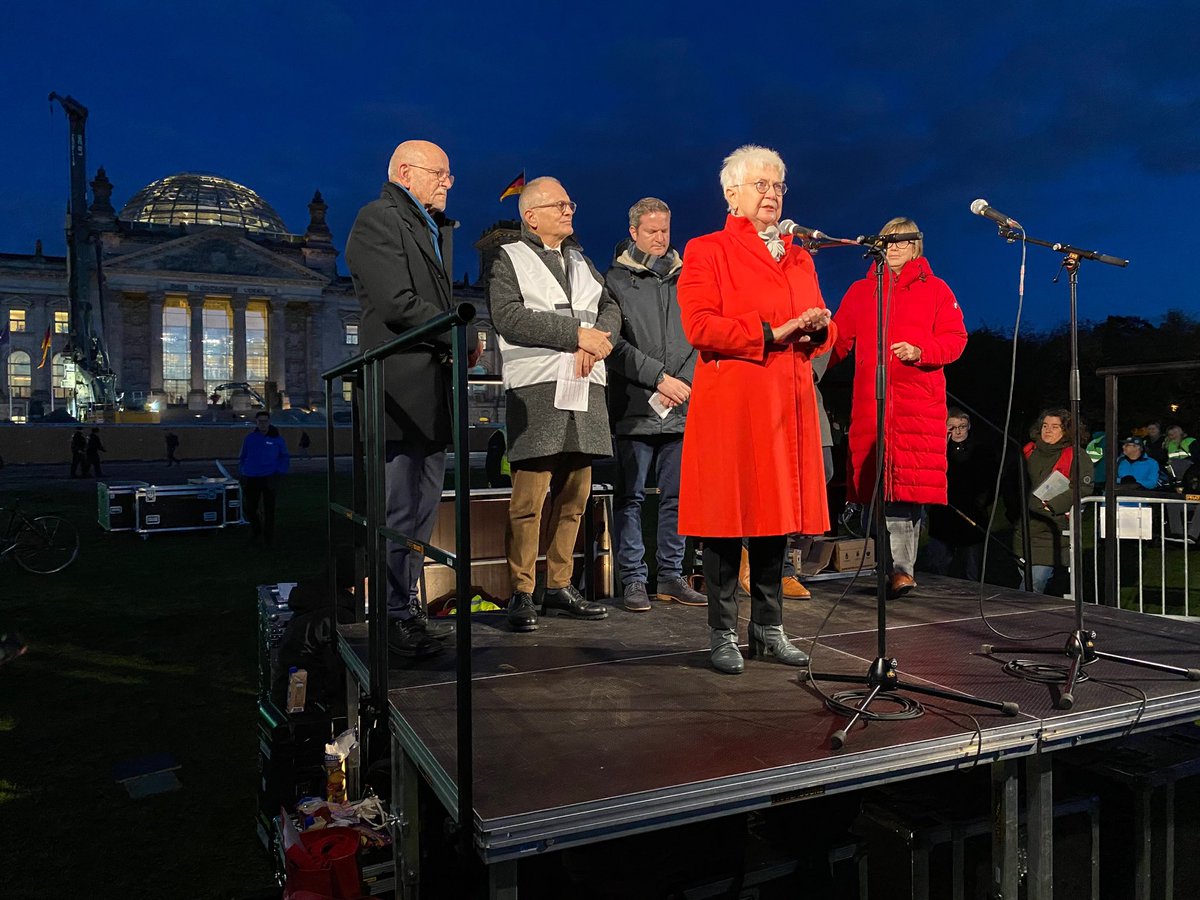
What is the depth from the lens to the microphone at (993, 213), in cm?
358.4
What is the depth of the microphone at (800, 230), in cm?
341.0
